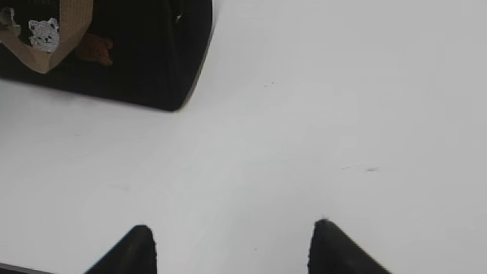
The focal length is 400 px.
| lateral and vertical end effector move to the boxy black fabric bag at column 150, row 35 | 68mm left, 37mm up |
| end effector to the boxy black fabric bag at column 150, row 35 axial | 270mm |
